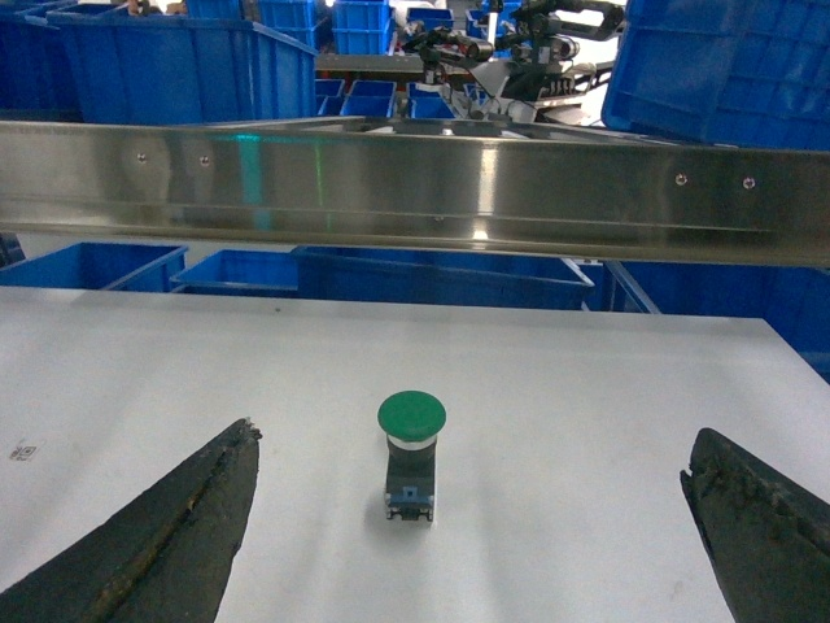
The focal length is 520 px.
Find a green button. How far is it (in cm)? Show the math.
Location: (410, 415)
Opposite edges: (378, 416), (445, 416)
Size in the image = 445 - 378 = 67 px
True size ≈ 3.7 cm
Distance from the camera = focal length * true size / size in the image = 520 * 3.7 / 67 = 28.7 cm
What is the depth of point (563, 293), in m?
0.822
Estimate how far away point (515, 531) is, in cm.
30.9
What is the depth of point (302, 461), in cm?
35.1
